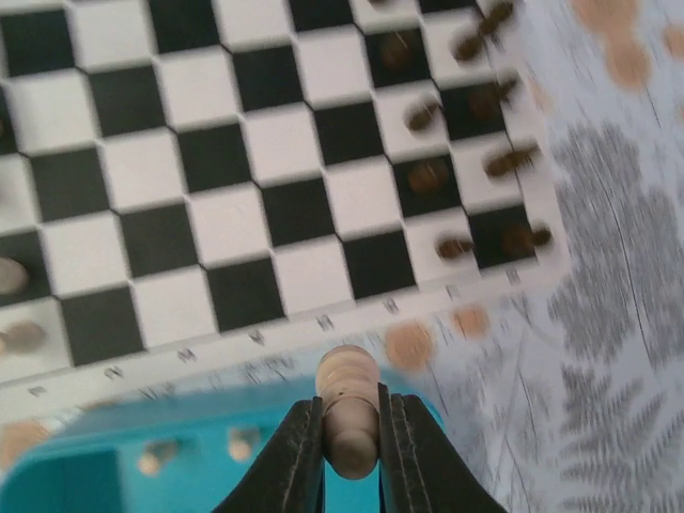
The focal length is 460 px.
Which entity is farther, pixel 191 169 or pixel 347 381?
pixel 191 169

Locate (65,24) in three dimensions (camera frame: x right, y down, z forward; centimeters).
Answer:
(-14.3, -12.1, 23.9)

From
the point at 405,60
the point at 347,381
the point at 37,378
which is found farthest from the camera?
the point at 405,60

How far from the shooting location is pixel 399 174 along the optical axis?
0.258 meters

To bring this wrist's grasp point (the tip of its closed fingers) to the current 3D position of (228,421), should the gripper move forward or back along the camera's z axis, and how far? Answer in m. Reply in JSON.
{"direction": "forward", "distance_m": 0.095}

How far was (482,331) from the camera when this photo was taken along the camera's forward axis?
0.261 metres

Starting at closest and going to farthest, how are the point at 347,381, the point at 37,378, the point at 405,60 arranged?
the point at 347,381 < the point at 37,378 < the point at 405,60

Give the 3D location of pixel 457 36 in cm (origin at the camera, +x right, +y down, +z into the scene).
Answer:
(6.8, -12.8, 26.6)

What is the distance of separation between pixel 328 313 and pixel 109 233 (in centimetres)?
12.1

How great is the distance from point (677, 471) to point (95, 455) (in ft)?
1.093

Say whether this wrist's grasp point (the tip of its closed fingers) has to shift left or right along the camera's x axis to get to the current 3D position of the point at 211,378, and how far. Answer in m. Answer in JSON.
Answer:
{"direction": "left", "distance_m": 0.072}

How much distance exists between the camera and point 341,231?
0.253 meters

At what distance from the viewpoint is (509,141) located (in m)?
0.267

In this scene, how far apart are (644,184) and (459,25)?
14.9cm

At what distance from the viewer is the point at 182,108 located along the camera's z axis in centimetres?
24.5

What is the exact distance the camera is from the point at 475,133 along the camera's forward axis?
264 millimetres

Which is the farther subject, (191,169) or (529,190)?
(529,190)

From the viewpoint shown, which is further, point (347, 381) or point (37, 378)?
point (37, 378)

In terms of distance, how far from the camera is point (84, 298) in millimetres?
235

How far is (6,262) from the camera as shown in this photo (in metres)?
0.222

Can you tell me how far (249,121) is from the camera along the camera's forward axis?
249 mm

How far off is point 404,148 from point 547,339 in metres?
0.139

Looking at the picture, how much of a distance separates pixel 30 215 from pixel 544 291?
28.2 centimetres

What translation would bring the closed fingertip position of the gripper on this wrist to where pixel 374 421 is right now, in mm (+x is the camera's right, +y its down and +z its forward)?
(2, -5, -12)

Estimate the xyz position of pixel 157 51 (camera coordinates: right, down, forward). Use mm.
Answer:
(-98, -108, 244)

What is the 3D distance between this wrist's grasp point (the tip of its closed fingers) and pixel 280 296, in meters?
0.157

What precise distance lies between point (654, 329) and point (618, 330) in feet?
0.081
